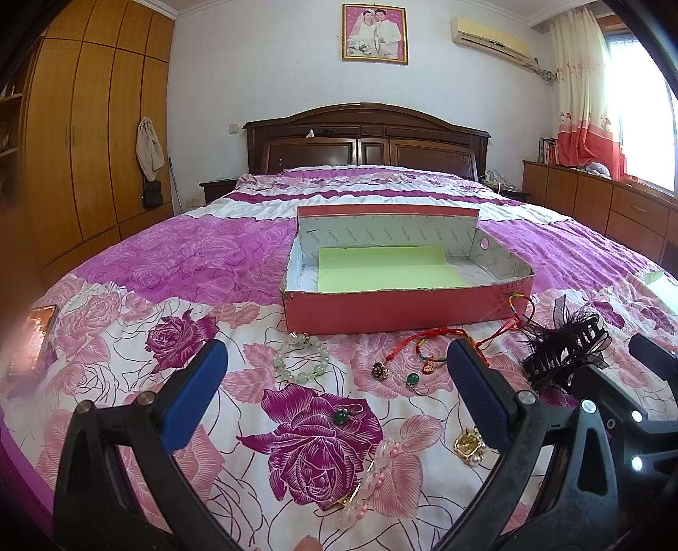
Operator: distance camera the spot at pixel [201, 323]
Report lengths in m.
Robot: 0.238 meters.
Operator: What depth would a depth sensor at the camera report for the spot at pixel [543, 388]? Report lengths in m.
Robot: 0.142 meters.
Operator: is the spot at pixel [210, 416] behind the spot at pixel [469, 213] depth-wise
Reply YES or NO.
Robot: NO.
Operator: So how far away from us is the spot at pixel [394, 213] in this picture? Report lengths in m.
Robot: 0.348 meters.
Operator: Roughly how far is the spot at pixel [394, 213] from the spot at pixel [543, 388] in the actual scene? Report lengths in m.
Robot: 0.283 meters.
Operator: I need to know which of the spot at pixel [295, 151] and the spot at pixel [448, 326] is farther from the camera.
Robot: The spot at pixel [295, 151].
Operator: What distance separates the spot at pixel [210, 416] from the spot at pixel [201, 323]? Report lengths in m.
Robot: 0.117 meters.
